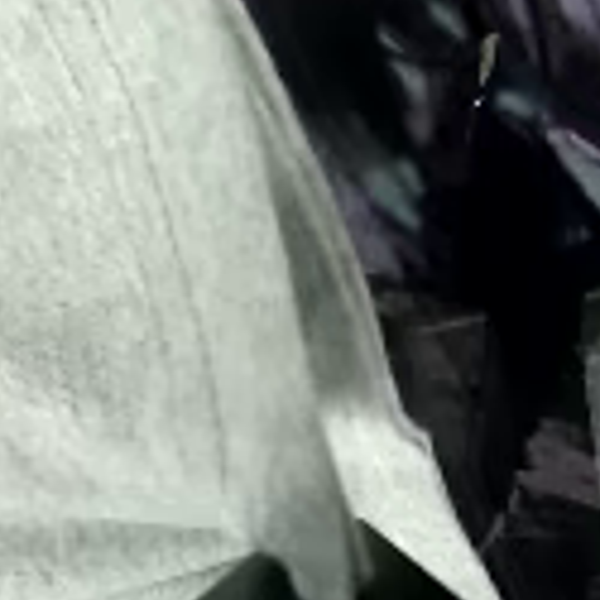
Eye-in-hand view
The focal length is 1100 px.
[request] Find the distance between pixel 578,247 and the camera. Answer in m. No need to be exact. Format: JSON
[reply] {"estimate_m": 0.21}
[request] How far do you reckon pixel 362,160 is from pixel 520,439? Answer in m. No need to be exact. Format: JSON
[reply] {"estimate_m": 0.08}
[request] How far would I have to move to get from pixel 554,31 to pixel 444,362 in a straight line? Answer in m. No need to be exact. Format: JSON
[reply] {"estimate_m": 0.07}
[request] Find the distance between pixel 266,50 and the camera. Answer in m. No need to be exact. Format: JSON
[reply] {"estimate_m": 0.19}
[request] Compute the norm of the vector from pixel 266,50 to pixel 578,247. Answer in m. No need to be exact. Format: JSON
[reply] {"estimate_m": 0.07}
